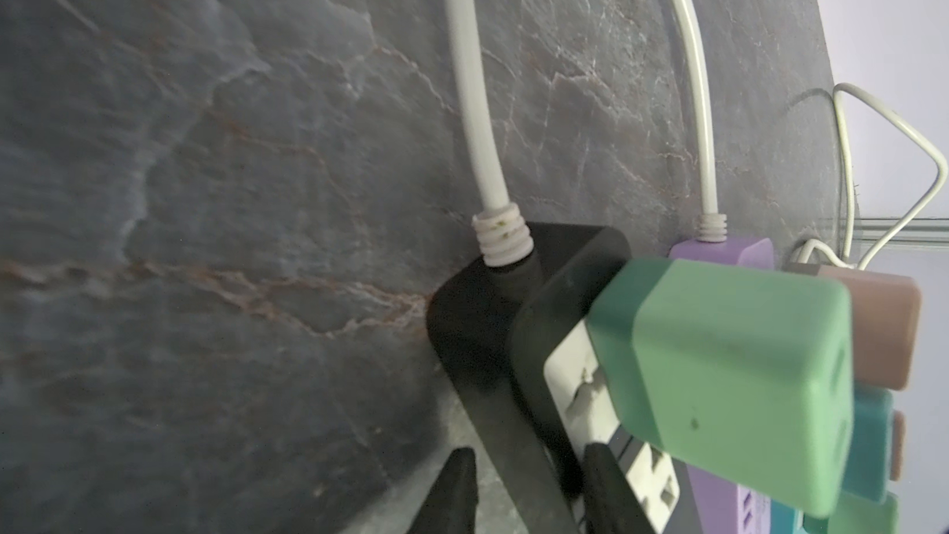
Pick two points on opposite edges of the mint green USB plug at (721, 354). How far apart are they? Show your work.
Real size: about 4.2 cm
Opposite edges: (706, 469), (734, 267)
Size in pixels = sqrt((734 - 706)^2 + (469 - 267)^2) = 204 px
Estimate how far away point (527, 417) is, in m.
0.084
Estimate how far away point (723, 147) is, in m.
0.223
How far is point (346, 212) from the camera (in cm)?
8.5
